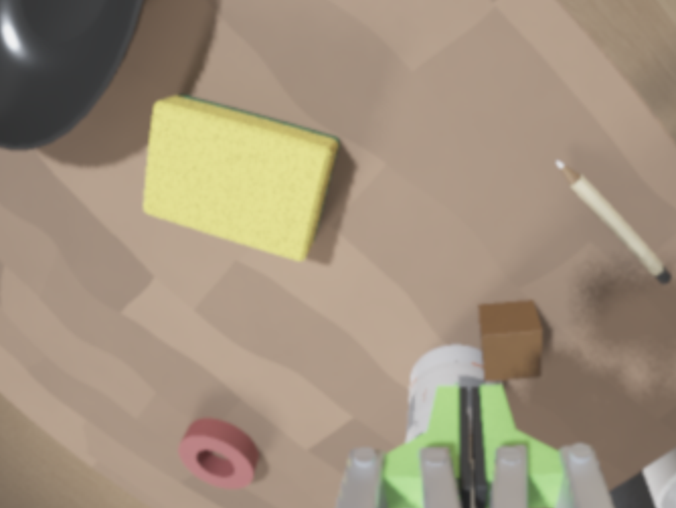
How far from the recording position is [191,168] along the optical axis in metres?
0.24

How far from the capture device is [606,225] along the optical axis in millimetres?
237

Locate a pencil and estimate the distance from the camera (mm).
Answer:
(616, 223), 228 mm

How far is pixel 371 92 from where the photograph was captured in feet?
0.76

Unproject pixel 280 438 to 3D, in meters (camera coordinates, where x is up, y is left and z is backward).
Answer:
(-0.134, 0.047, -0.351)

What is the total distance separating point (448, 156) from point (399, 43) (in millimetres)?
61

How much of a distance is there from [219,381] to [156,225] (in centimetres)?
11.7

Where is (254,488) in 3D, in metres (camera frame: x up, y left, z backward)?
(-0.195, 0.079, -0.388)

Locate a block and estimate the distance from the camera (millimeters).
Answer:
(511, 341), 242 millimeters

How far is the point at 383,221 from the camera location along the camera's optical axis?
0.26 meters

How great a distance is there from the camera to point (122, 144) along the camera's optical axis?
27.1cm

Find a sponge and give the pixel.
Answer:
(237, 175)

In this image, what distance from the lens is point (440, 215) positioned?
0.832 ft

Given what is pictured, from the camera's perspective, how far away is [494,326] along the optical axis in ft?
0.82

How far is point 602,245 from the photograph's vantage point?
0.795 ft

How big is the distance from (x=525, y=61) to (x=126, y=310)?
289 millimetres
